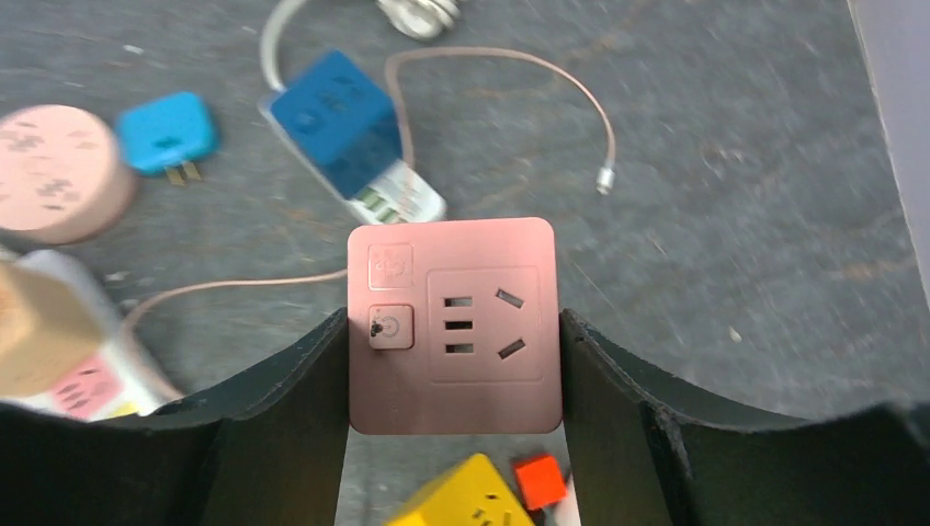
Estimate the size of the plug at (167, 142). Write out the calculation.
Real size ~ 6.8 cm
Endpoints: (124, 157), (214, 127)
Apparent size = sqrt((214 - 124)**2 + (157 - 127)**2) = 95 px
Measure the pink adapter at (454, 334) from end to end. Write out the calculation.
Real size ~ 5.7 cm
Endpoints: (452, 222), (456, 433)
Apparent size = sqrt((456 - 452)**2 + (433 - 222)**2) = 211 px
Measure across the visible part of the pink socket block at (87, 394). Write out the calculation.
Real size ~ 3.0 cm
Endpoints: (71, 372), (99, 409)
Apparent size = sqrt((99 - 71)**2 + (409 - 372)**2) = 46 px
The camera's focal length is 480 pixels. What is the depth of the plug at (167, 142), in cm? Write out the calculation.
Distance = focal length * real size / apparent size = 480 * 6.8 / 95 = 34.4 cm
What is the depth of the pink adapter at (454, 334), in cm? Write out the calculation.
Distance = focal length * real size / apparent size = 480 * 5.7 / 211 = 13.0 cm
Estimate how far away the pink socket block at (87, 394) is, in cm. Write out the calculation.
Distance = focal length * real size / apparent size = 480 * 3.0 / 46 = 31.3 cm
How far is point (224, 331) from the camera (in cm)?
33.3
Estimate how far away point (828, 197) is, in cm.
37.5
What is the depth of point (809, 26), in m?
0.427
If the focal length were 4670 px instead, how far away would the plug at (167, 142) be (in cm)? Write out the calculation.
Distance = focal length * real size / apparent size = 4670 * 6.8 / 95 = 334.3 cm
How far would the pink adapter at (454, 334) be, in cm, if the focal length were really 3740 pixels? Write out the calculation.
Distance = focal length * real size / apparent size = 3740 * 5.7 / 211 = 101.0 cm
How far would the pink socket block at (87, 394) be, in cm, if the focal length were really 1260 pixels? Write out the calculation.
Distance = focal length * real size / apparent size = 1260 * 3.0 / 46 = 82.2 cm
